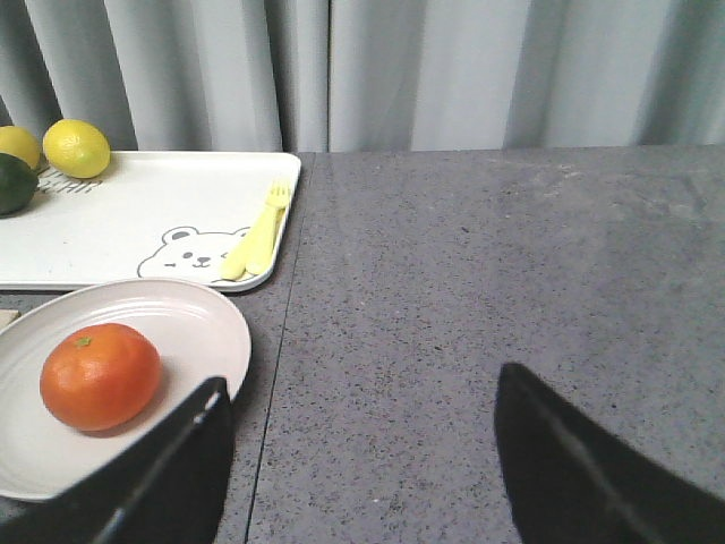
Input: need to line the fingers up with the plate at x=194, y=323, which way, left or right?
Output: Left
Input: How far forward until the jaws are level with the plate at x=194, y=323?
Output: 12.1 inches
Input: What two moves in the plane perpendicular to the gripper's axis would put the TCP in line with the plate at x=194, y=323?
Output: Left by 5.5 inches / down by 5.4 inches
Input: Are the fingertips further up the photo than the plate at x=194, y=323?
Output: No
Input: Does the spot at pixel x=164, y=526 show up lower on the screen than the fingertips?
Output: Yes
